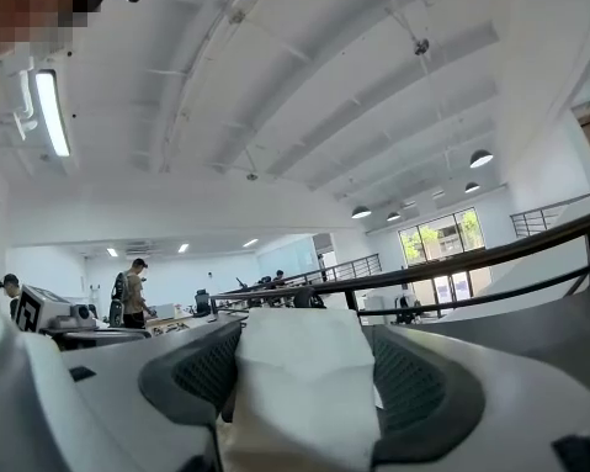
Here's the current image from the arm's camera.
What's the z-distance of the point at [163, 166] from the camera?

approx. 3111mm

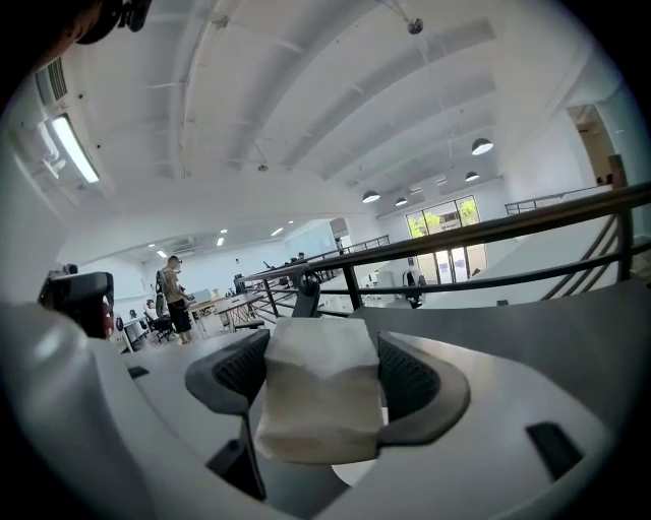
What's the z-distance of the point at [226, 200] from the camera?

approx. 3158mm

